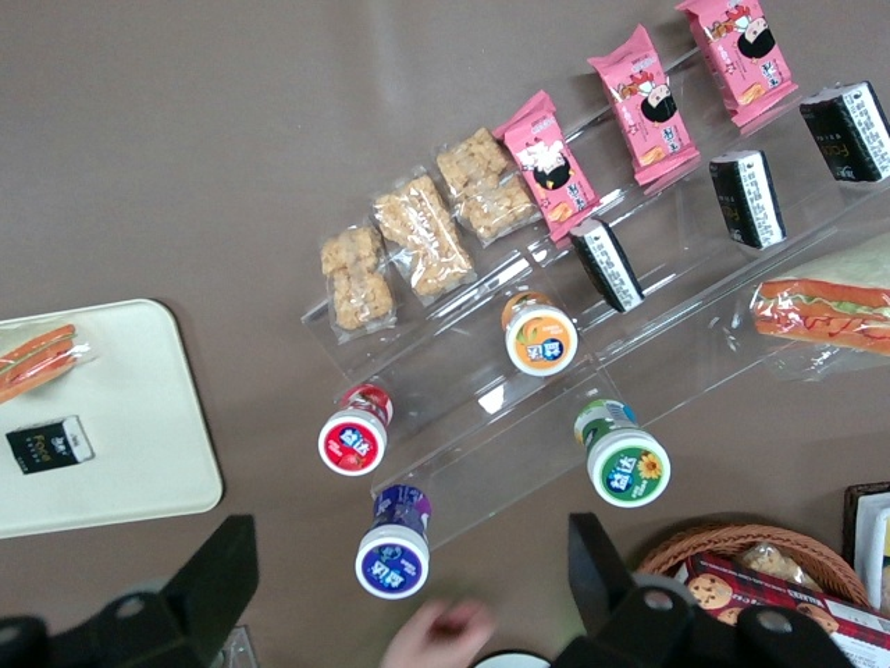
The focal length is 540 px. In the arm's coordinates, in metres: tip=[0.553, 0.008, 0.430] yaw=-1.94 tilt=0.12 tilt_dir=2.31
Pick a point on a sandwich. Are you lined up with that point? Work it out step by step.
Sandwich: pixel (832, 299)
Going straight down, the gripper lands at: (465, 289)
Offset right in the image ≈ 0.258 m
Offset up in the image ≈ 0.020 m
Image right, in the arm's axes = (cos(yaw), sin(yaw)) = (cos(-1.94), sin(-1.94)) = (-0.361, -0.933)
Image up, in the arm's axes = (-sin(yaw), cos(yaw)) = (0.933, -0.361)
Move = offset right * image right + offset up * image up = 0.258 * (-0.361, -0.933) + 0.020 * (0.933, -0.361) = (-0.074, -0.248) m
Goal = tip + move = (0.553, 0.008) + (-0.074, -0.248) = (0.479, -0.240) m
Distance to move = sqrt((-0.074)^2 + (-0.248)^2) = 0.259 m
Lined up (within 0.02 m)? 0.259 >= 0.02, so no
